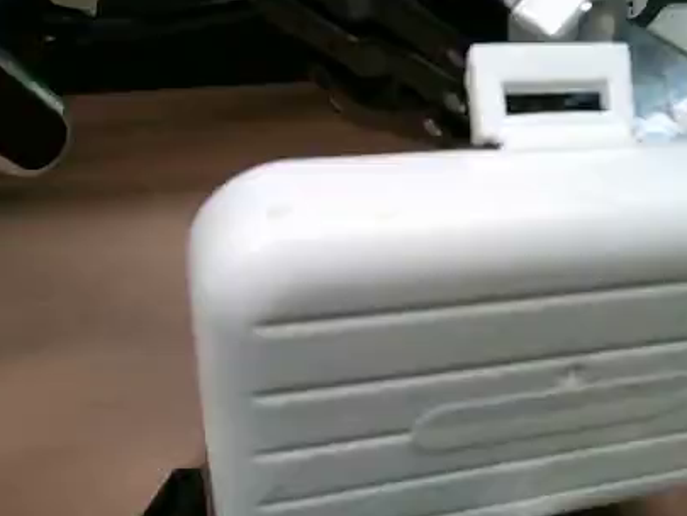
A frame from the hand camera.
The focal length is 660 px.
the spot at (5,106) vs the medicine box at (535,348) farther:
the spot at (5,106)
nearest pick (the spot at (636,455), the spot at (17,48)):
the spot at (636,455)
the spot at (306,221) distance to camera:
0.077 m
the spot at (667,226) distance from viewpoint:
0.085 m
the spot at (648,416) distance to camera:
0.106 m
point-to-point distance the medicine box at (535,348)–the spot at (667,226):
0.023 m
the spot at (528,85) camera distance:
0.103 m
